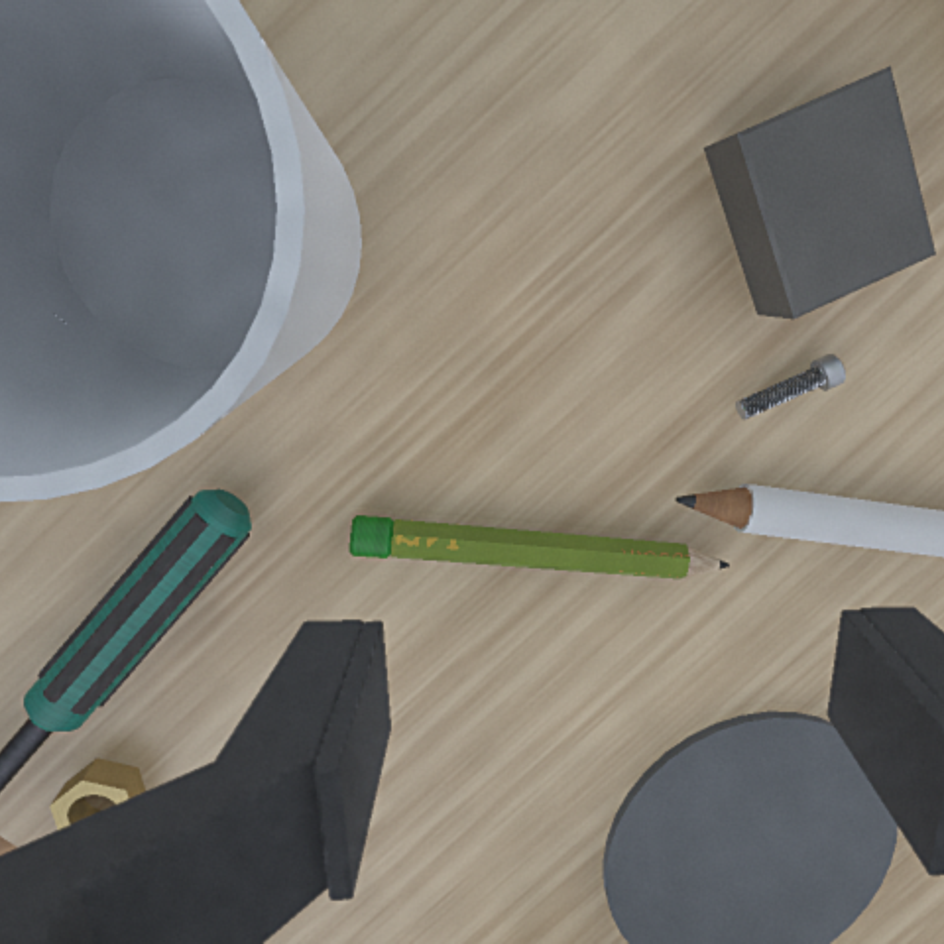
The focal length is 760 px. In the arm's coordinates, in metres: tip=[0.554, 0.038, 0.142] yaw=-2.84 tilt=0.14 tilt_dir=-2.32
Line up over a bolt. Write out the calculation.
Bolt: at (795, 386)
Where the gripper would land: (510, 469)
Error right in the picture ≈ 0.079 m
Error up in the picture ≈ 0.022 m
Picture right, in the arm's axes = (cos(yaw), sin(yaw)) = (cos(-2.84), sin(-2.84)) = (-0.955, -0.297)
Picture up, in the arm's axes = (-sin(yaw), cos(yaw)) = (0.297, -0.955)
Move = error right × picture right + error up × picture up = 0.079 × (-0.955, -0.297) + 0.022 × (0.297, -0.955) = (-0.069, -0.044) m
New position = tip + move = (0.554, 0.038) + (-0.069, -0.044) = (0.485, -0.006) m
Length of the move = √((-0.069)² + (-0.044)²) = 0.082 m
Lined up already (within 0.02 m)? 0.082 ≥ 0.02, so no
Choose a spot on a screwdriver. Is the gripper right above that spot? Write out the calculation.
Screwdriver: at (115, 638)
Where the gripper would land: (510, 469)
Error right in the picture ≈ -0.100 m
Error up in the picture ≈ -0.034 m
Picture right, in the arm's axes = (cos(yaw), sin(yaw)) = (cos(-2.84), sin(-2.84)) = (-0.955, -0.297)
Picture up, in the arm's axes = (-sin(yaw), cos(yaw)) = (0.297, -0.955)
Move = error right × picture right + error up × picture up = -0.100 × (-0.955, -0.297) + (-0.034) × (0.297, -0.955) = (0.085, 0.062) m
New position = tip + move = (0.554, 0.038) + (0.085, 0.062) = (0.639, 0.100) m
Length of the move = √(0.085² + 0.062²) = 0.105 m
Lined up (within 0.02 m)? 0.105 ≥ 0.02, so no
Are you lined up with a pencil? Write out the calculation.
Pencil: at (526, 549)
Where the gripper would land: (510, 469)
Error right in the picture ≈ 0.003 m
Error up in the picture ≈ -0.020 m
Picture right, in the arm's axes = (cos(yaw), sin(yaw)) = (cos(-2.84), sin(-2.84)) = (-0.955, -0.297)
Picture up, in the arm's axes = (-sin(yaw), cos(yaw)) = (0.297, -0.955)
Move = error right × picture right + error up × picture up = 0.003 × (-0.955, -0.297) + (-0.020) × (0.297, -0.955) = (-0.009, 0.018) m
New position = tip + move = (0.554, 0.038) + (-0.009, 0.018) = (0.545, 0.056) m
Length of the move = √((-0.009)² + 0.018²) = 0.02012 m
Lined up (within 0.02 m)? 0.02012 ≥ 0.02, so no
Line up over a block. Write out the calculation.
Block: at (823, 197)
Where the gripper would land: (510, 469)
Error right in the picture ≈ 0.074 m
Error up in the picture ≈ 0.069 m
Picture right, in the arm's axes = (cos(yaw), sin(yaw)) = (cos(-2.84), sin(-2.84)) = (-0.955, -0.297)
Picture up, in the arm's axes = (-sin(yaw), cos(yaw)) = (0.297, -0.955)
Move = error right × picture right + error up × picture up = 0.074 × (-0.955, -0.297) + 0.069 × (0.297, -0.955) = (-0.050, -0.088) m
New position = tip + move = (0.554, 0.038) + (-0.050, -0.088) = (0.504, -0.050) m
Length of the move = √((-0.050)² + (-0.088)²) = 0.101 m
Lined up already (within 0.02 m)? 0.101 ≥ 0.02, so no
